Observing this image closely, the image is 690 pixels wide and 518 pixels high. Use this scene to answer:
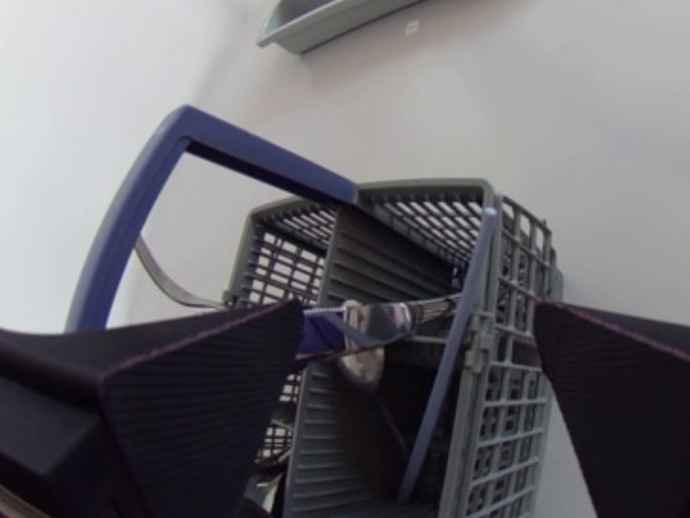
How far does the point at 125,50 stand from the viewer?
631mm

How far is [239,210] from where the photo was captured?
0.492 m

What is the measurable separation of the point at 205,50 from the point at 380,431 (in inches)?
31.49

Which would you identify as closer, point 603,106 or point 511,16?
point 603,106

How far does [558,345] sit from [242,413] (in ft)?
0.224

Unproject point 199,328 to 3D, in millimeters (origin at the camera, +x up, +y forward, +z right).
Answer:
(-13, 73, -26)

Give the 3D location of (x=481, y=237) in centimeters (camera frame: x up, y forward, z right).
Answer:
(0.7, 13.8, 4.5)

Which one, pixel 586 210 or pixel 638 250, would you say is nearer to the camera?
pixel 638 250

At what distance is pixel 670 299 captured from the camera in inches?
7.10

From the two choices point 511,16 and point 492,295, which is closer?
point 492,295

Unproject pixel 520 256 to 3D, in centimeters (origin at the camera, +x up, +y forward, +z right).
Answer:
(0.0, 16.2, 7.0)

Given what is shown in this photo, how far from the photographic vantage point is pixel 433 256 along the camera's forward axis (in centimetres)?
23.6

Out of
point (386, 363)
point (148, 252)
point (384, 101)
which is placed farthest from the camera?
point (384, 101)

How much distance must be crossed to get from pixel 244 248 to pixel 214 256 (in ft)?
0.917

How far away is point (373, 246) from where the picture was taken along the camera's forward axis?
203 millimetres

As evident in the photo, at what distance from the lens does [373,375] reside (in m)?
0.175

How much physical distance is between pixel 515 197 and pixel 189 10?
2.535ft

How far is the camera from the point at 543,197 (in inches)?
9.80

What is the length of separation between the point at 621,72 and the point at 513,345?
0.216 meters

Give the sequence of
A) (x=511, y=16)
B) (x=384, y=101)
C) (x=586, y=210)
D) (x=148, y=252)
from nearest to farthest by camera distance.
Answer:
(x=148, y=252)
(x=586, y=210)
(x=511, y=16)
(x=384, y=101)

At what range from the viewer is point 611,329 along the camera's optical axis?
0.065 metres

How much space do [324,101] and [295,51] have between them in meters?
0.125

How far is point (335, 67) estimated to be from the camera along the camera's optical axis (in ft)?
1.499
